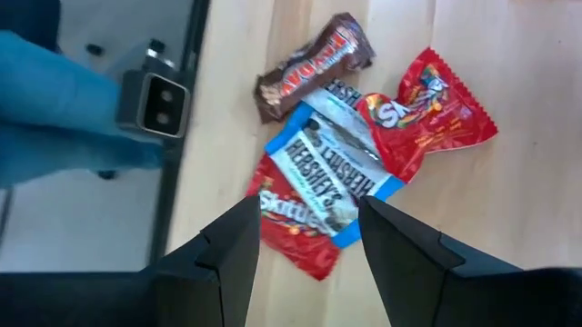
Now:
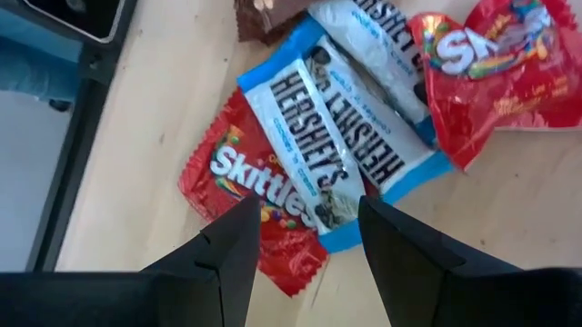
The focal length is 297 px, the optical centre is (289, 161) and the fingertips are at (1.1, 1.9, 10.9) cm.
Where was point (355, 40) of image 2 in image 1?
[332, 112]
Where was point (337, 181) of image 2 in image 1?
[336, 200]
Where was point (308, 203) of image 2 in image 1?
[320, 217]
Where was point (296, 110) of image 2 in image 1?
[303, 162]
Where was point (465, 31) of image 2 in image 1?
[391, 102]
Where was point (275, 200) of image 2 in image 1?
[300, 219]
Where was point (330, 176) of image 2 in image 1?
[330, 198]
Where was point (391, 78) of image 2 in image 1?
[357, 133]
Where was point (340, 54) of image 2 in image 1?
[325, 121]
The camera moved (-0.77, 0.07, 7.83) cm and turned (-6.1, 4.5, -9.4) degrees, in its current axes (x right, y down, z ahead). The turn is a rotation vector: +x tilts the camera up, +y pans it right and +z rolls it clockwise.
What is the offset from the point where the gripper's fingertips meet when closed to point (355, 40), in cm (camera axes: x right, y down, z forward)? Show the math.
Same point in image 1: (332, 112)
Lens distortion: small
With the camera's turn undone = (332, 112) rotated by (6.1, -4.5, 9.4) degrees = (319, 86)
Shift in y = 86 - 40 = 46 px
Pixels from centre = 86 - 161 = -75 px
Depth = (focal length * move down - pixels from centre * move ahead) / shift = (297 * 0.07 - (-75) * 7.83) / 46 = (20.79 - (-587.25)) / 46 = 608.04 / 46 = 13.2 cm
Right of the camera = (x - centre x) * depth / focal length = (355 - 289) * 13.2 / 297 = 2.9 cm
Down from the camera = (y - centre y) * depth / focal length = (40 - 161) * 13.2 / 297 = -5.4 cm
From the fingertips = (right, down, depth) - fingertips = (2.9, -5.4, 13.2) - (1.1, 1.9, 10.9) = (1.8, -7.3, 2.3) cm
Between the fingers? no
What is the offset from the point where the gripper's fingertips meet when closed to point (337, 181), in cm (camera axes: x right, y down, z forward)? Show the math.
Same point in image 1: (336, 200)
Lens distortion: small
With the camera's turn undone = (336, 200) rotated by (6.1, -4.5, 9.4) degrees = (308, 173)
Shift in x = 308 - 337 = -29 px
Pixels from centre = 308 - 289 = 19 px
Depth = (focal length * move right - pixels from centre * move ahead) / shift = (297 * (-0.77) - 19 * 7.83) / (-29) = (-228.69 - 148.77) / (-29) = -377.46 / (-29) = 13.0 cm
Right of the camera = (x - centre x) * depth / focal length = (337 - 289) * 13.0 / 297 = 2.1 cm
Down from the camera = (y - centre y) * depth / focal length = (181 - 161) * 13.0 / 297 = 0.9 cm
From the fingertips = (right, down, depth) - fingertips = (2.1, 0.9, 13.0) - (1.1, 1.9, 10.9) = (1.0, -1.0, 2.1) cm
Between the fingers? no
